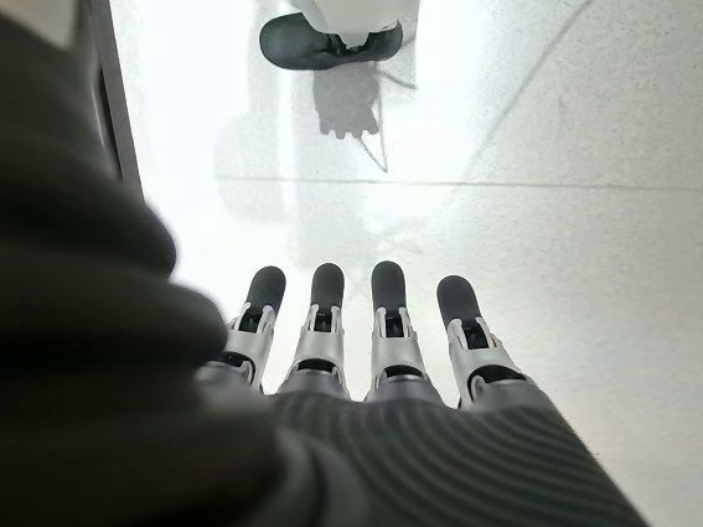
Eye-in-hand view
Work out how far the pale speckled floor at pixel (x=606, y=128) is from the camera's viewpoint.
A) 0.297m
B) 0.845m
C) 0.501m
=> C)
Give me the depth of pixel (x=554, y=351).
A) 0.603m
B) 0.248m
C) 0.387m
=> A)
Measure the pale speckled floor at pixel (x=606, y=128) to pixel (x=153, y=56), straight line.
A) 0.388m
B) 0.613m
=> B)
